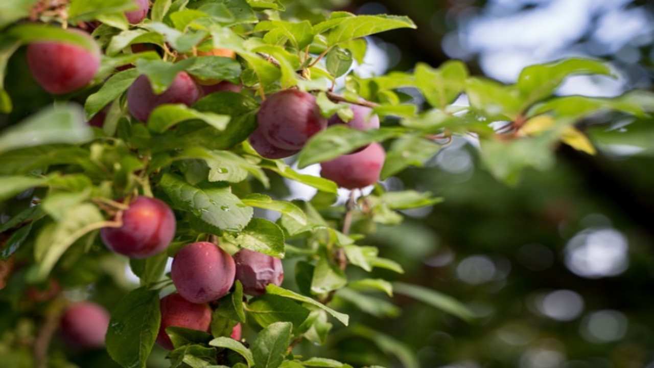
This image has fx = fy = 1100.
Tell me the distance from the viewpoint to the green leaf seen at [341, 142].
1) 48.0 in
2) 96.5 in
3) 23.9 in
3)

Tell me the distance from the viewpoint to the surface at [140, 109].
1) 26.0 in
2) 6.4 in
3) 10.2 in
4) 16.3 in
1)

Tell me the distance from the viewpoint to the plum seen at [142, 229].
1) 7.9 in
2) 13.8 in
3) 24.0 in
3)

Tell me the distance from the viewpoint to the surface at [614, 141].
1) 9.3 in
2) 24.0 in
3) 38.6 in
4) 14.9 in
2)

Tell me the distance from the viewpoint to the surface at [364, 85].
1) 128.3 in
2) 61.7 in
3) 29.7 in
3)

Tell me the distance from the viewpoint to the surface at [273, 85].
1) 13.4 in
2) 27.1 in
2)

